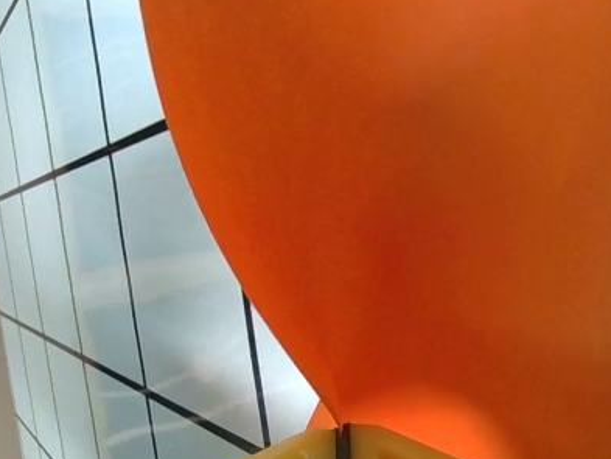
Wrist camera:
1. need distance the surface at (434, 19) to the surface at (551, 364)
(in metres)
The distance is about 0.055 metres.
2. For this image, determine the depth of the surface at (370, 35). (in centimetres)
Estimated at 10.1 centimetres.
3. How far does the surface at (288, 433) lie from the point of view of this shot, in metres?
Close to 0.162 metres.
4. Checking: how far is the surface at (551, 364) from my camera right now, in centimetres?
Somewhere near 8.8 centimetres.
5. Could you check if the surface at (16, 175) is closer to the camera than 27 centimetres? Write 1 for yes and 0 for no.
0
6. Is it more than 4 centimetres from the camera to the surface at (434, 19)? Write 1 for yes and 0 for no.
1
